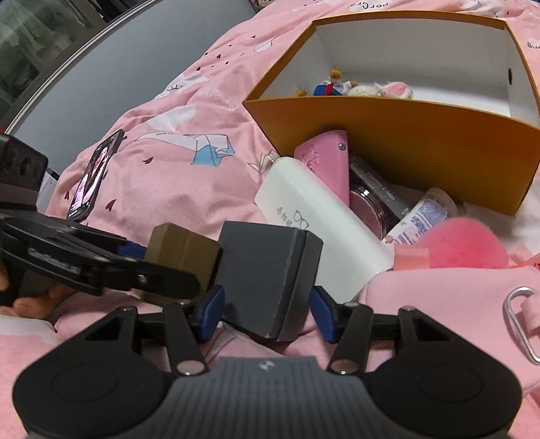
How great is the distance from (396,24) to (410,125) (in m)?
0.22

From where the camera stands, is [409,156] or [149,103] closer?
[409,156]

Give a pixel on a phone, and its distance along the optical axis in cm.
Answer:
(94, 173), 30.6 cm

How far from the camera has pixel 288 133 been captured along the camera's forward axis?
29.0 centimetres

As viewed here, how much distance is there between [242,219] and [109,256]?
0.13m

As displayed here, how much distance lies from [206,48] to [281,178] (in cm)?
182.8

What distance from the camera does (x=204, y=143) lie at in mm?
332

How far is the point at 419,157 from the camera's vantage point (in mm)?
207

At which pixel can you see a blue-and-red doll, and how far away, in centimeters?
(329, 87), 30.6 centimeters

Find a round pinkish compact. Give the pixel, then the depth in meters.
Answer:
(371, 208), 0.225 meters

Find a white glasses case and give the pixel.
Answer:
[315,218]

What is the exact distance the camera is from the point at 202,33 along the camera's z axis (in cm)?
147.3

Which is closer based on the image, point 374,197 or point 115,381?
point 115,381

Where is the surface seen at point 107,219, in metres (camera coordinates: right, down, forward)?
(-0.180, -0.002, 0.250)

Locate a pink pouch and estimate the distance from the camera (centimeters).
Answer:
(329, 162), 23.7 centimeters

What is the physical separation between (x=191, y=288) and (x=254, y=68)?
0.39m

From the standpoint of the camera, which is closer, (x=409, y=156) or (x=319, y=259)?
(x=319, y=259)

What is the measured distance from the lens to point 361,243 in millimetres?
164

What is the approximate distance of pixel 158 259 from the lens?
0.17 meters

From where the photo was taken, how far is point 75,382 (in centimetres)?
3.8

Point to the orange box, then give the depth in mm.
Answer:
[430, 148], 191 mm

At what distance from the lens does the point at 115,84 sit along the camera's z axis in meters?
1.14

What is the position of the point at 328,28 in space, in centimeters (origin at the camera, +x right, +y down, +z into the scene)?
(9.2, -30.2, 32.4)
